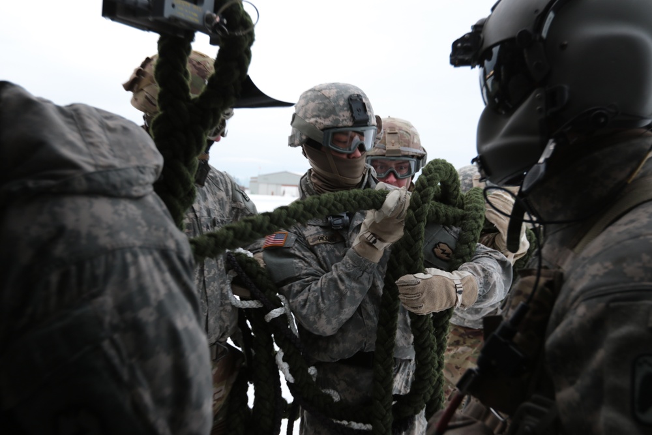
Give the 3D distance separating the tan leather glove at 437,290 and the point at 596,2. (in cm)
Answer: Close to 72.8 centimetres.
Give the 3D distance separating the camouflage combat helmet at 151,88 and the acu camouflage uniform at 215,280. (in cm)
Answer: Close to 54.6 centimetres.
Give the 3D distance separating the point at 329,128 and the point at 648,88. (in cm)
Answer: Close to 91.1 centimetres.
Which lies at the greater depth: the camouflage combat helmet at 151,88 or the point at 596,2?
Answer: The camouflage combat helmet at 151,88 is farther.
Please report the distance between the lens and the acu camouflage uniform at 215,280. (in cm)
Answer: Approximately 156.1 centimetres.
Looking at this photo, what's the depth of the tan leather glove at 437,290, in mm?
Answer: I'd say 1430 millimetres.
